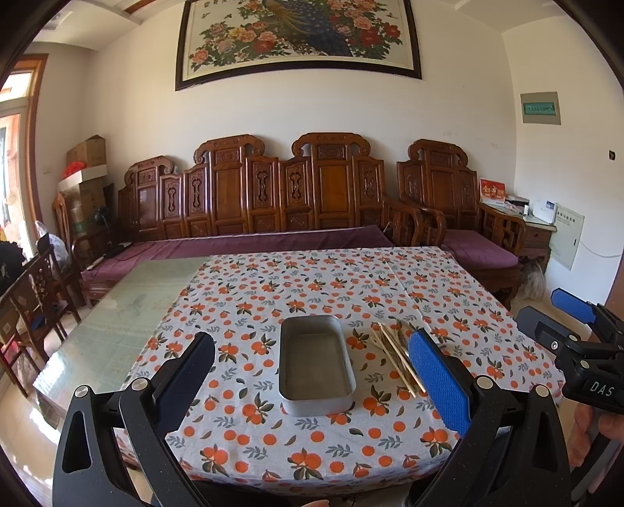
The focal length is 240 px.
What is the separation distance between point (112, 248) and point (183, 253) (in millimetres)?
787

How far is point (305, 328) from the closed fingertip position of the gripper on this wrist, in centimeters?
39.8

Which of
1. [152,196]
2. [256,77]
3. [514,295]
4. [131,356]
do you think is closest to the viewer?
[131,356]

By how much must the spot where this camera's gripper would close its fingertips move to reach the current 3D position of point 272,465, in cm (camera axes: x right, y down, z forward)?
(-5.7, 25.7, 12.7)

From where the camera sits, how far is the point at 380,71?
47.87 inches

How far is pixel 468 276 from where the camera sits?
2.379 ft

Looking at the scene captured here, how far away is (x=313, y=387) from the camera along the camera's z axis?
1.300ft

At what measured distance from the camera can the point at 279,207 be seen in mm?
1531

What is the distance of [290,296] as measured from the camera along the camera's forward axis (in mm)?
670

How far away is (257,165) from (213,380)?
55.28 inches

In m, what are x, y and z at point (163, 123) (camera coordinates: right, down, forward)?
(-1.138, -1.088, 1.336)

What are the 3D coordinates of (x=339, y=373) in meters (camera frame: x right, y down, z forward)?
(0.053, 0.205, 0.422)

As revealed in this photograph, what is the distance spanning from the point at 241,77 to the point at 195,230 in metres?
1.17

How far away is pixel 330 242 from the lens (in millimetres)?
1316

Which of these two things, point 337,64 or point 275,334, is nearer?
point 275,334

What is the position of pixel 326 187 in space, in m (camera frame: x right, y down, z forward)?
(0.097, -0.513, 1.512)

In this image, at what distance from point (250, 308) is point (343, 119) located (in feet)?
4.61

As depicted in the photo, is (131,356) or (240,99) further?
(240,99)

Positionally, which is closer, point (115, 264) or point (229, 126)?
point (115, 264)

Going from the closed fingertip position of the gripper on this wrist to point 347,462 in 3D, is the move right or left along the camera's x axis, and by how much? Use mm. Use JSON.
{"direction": "right", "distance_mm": 52}

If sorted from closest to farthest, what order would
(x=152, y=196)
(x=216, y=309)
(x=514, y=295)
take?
(x=216, y=309)
(x=514, y=295)
(x=152, y=196)

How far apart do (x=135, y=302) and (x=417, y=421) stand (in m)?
0.84

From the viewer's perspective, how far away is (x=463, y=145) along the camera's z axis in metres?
1.42

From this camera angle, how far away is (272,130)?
4.684 ft

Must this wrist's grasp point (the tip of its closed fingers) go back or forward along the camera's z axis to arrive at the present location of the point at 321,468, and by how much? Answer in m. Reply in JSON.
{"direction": "forward", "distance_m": 0.122}

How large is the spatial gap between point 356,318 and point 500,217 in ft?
4.66

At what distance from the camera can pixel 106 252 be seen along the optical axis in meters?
1.32
